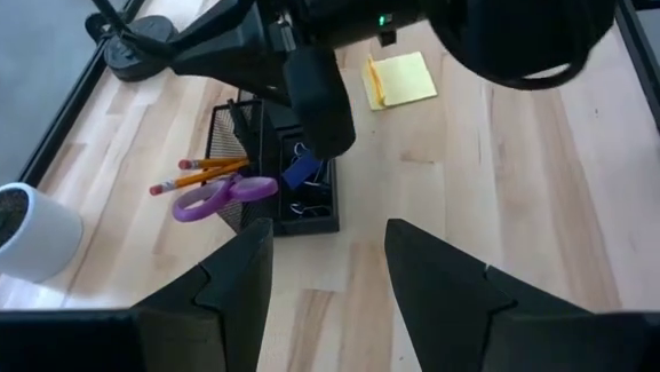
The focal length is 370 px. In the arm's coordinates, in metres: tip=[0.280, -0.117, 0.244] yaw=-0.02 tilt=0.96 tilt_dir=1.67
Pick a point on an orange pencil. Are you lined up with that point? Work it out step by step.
Orange pencil: at (171, 184)
Going straight down, the gripper lands at: (359, 357)
Offset right in the image ≈ -0.128 m
Offset up in the image ≈ 0.102 m
Image right, in the arm's axes = (cos(yaw), sin(yaw)) = (cos(-0.02), sin(-0.02)) = (1.000, -0.020)
Image up, in the arm's axes = (-sin(yaw), cos(yaw)) = (0.020, 1.000)
Move = offset right × image right + offset up × image up = -0.128 × (1.000, -0.020) + 0.102 × (0.020, 1.000) = (-0.126, 0.105) m
New position = tip + move = (0.280, -0.117) + (-0.126, 0.105) = (0.154, -0.012) m
Distance to move = √((-0.126)² + 0.105²) = 0.164 m
Lined up (within 0.02 m)? 0.164 ≥ 0.02, so no
